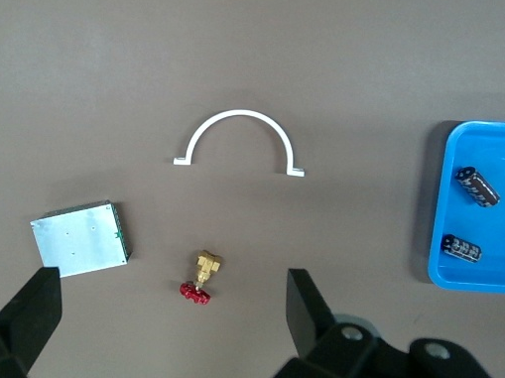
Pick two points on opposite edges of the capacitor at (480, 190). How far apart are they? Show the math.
Actual size ≈ 7.0 cm
Opposite edges: (461, 169), (494, 205)
Size in pixels = sqrt((494 - 461)^2 + (205 - 169)^2) = 49 px
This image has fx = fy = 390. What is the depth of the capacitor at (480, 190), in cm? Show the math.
Depth = focal length * actual size / size in pixels = 390 * 7.0 / 49 = 55.7 cm
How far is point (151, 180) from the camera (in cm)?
61.1
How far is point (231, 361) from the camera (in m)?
0.650
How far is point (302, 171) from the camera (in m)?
0.580
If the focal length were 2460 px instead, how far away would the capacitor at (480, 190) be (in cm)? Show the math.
Depth = focal length * actual size / size in pixels = 2460 * 7.0 / 49 = 351.4 cm
